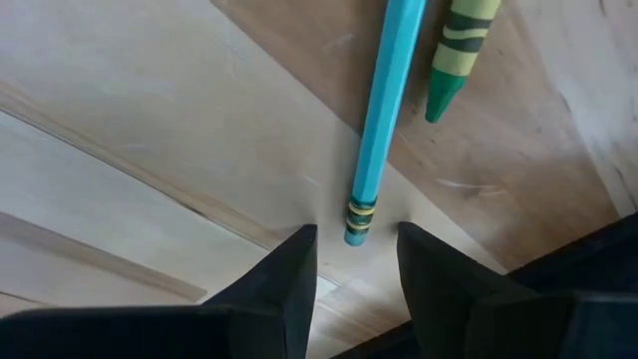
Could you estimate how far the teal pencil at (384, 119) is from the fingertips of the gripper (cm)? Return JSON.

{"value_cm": 4.7}

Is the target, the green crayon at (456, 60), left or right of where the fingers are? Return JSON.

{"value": "right"}

